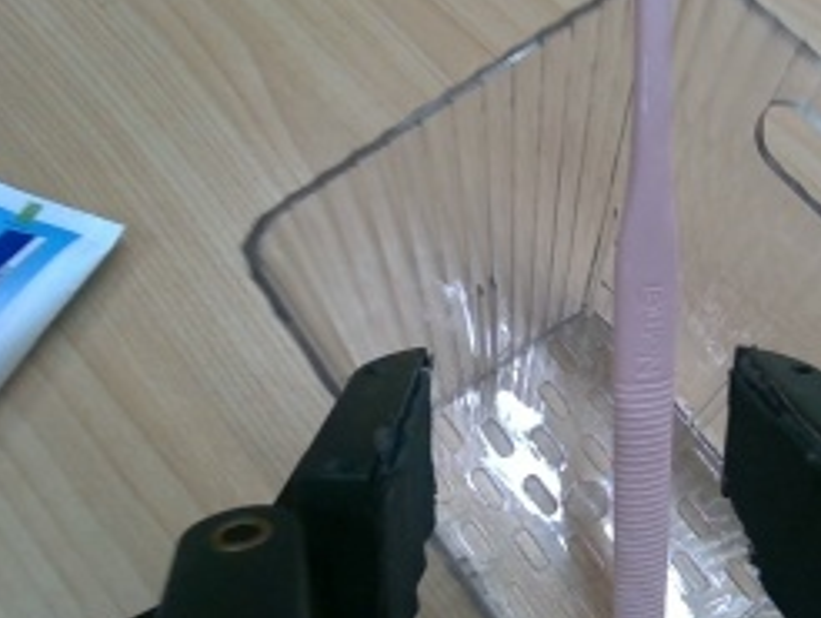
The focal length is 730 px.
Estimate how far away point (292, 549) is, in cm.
6.6
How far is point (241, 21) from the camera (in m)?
0.27
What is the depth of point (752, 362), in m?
0.10
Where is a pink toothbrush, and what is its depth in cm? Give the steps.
Position in the image: (649, 345)
Edge pixels: (614, 330), (674, 331)
Span in the image = sqrt((674 - 614)^2 + (331 - 330)^2) = 60 px
Physical span: about 1.1 cm
Depth = focal length * physical span / span in the image = 730 * 1.1 / 60 = 13.4 cm
